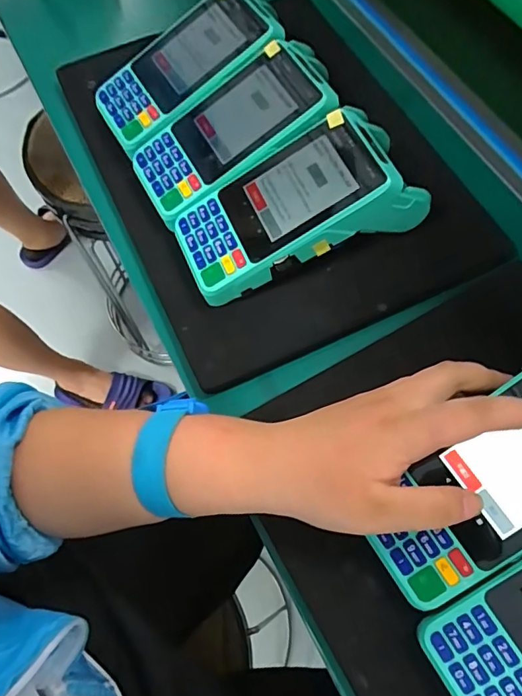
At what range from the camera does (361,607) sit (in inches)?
9.82

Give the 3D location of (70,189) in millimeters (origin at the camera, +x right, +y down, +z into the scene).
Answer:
(-286, -236, 775)

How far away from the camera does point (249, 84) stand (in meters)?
0.378

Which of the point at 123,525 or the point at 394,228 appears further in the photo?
the point at 394,228

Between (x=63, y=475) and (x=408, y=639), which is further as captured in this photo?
(x=63, y=475)

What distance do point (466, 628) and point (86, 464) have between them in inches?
8.65

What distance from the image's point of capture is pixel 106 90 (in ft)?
1.376

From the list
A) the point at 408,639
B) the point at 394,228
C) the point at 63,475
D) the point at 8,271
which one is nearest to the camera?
the point at 408,639

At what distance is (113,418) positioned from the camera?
0.292 meters

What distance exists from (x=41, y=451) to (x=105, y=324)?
1340mm

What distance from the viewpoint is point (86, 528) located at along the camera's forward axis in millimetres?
299

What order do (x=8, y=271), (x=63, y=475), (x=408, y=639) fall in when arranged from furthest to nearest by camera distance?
(x=8, y=271) → (x=63, y=475) → (x=408, y=639)

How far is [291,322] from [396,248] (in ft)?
0.318

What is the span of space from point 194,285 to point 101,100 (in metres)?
0.190

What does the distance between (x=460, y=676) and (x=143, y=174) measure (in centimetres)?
38.6

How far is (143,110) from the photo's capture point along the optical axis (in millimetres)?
400

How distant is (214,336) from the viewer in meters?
0.335

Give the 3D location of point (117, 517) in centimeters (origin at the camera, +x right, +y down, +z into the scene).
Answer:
(-8.8, 10.4, 29.5)

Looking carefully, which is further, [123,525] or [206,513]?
[123,525]

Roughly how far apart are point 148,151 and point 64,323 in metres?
1.287

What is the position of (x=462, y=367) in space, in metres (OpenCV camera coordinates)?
(0.112, 0.011, 0.261)

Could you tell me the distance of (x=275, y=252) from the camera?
0.324 metres

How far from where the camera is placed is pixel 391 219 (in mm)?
339
